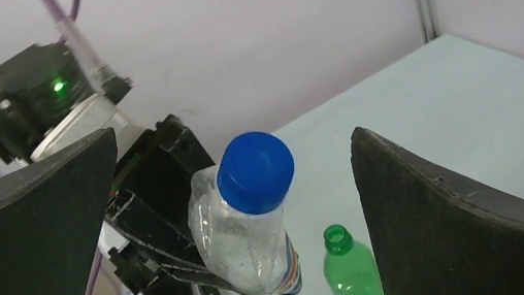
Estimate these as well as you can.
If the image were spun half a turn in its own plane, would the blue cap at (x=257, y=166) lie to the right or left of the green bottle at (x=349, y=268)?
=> right
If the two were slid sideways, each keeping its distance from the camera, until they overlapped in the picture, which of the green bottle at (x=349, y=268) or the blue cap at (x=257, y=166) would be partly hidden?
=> the green bottle
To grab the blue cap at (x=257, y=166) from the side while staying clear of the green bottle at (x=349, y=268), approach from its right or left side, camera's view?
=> left
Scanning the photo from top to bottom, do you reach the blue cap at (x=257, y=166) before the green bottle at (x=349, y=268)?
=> yes
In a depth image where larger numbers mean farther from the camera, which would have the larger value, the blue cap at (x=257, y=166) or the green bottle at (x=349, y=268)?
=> the green bottle
